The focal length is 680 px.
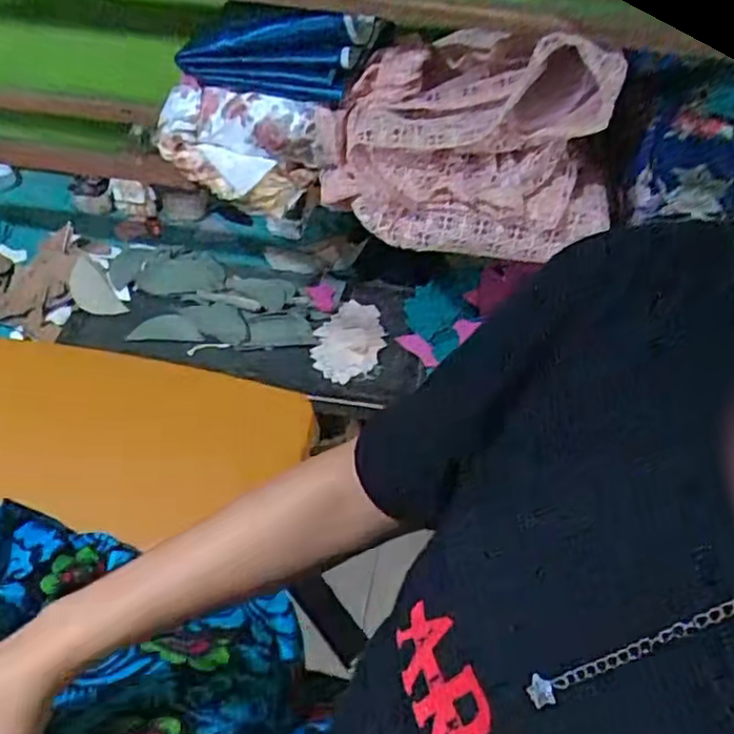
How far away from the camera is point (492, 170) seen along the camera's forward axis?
747mm

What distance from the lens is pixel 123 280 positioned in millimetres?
1053

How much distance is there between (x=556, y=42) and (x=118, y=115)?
0.643 meters

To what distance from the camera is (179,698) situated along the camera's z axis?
495 mm

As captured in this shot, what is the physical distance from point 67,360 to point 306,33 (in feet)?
1.611

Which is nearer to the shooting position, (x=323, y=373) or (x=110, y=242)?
(x=323, y=373)

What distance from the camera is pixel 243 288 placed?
40.08 inches

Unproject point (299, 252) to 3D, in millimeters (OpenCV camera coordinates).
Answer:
(-113, -190, 1138)

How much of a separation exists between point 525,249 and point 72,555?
55.9 cm

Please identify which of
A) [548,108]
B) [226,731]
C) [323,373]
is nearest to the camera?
[226,731]

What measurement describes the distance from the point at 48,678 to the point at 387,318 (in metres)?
0.725

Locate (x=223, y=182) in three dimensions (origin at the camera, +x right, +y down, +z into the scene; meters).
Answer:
(-0.170, -0.219, 0.809)

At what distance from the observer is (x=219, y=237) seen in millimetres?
1155

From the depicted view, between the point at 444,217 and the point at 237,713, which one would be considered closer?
the point at 237,713

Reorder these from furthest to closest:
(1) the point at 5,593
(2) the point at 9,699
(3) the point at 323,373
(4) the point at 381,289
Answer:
1. (4) the point at 381,289
2. (3) the point at 323,373
3. (1) the point at 5,593
4. (2) the point at 9,699

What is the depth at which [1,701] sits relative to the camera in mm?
378

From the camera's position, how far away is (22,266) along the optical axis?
3.544 feet

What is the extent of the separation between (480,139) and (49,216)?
0.794 m

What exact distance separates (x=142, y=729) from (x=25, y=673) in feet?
0.362

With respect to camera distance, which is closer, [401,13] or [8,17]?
[401,13]

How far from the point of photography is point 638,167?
2.430 feet

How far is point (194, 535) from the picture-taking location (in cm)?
42.8

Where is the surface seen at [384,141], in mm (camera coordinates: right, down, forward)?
(18, -235, 711)
